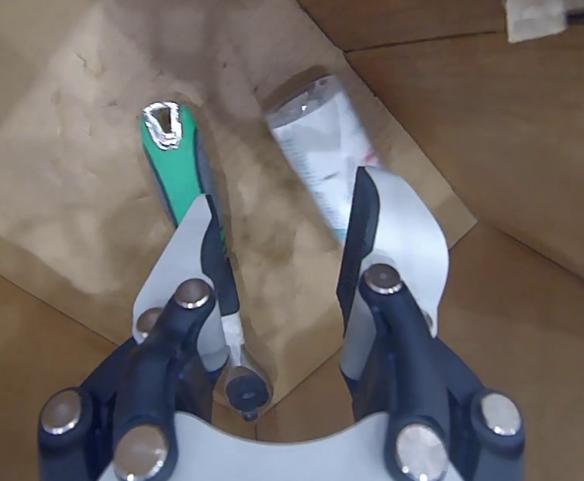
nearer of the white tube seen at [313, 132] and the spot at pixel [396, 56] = spot at pixel [396, 56]
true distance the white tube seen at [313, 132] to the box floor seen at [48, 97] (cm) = 13
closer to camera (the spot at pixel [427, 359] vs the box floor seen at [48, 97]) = spot at pixel [427, 359]
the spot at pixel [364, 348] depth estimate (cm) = 9
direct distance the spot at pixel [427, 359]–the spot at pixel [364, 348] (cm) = 2
